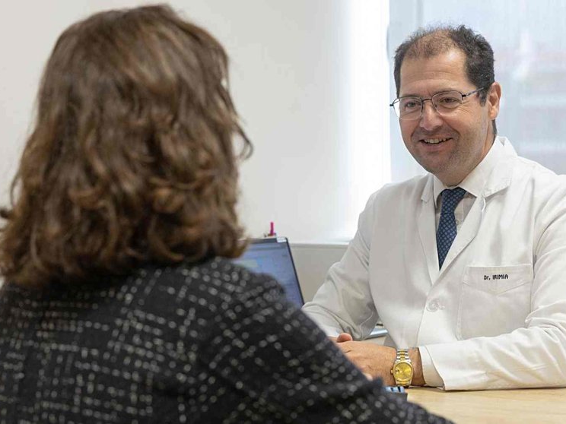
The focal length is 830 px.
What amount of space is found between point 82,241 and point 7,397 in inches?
7.9

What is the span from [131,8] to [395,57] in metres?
1.37

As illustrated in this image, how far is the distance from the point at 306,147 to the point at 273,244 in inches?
23.9

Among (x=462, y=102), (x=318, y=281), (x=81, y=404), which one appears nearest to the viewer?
(x=81, y=404)

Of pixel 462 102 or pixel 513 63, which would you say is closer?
pixel 462 102

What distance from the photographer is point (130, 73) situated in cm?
79

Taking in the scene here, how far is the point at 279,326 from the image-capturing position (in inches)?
29.7

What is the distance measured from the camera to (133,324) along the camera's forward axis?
771mm

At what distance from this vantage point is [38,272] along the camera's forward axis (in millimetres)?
807

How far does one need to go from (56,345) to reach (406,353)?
36.2 inches

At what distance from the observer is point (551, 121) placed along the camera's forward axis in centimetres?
305

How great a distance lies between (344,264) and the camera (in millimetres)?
2137

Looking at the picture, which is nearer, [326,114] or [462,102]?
[462,102]

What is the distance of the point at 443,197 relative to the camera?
2029mm

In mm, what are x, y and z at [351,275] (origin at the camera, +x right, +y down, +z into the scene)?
(174, 162, 2107)

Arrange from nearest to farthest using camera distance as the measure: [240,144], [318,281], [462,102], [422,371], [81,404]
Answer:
1. [81,404]
2. [240,144]
3. [422,371]
4. [462,102]
5. [318,281]

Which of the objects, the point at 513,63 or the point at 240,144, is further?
the point at 513,63

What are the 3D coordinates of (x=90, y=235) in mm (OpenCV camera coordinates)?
(-180, 22, 776)

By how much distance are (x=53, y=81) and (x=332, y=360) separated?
1.28ft

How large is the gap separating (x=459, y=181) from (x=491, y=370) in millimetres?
587

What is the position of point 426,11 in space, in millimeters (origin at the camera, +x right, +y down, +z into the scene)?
(563, -787, 3243)

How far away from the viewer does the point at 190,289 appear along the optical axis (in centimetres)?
76

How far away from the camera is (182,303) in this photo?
0.76 m
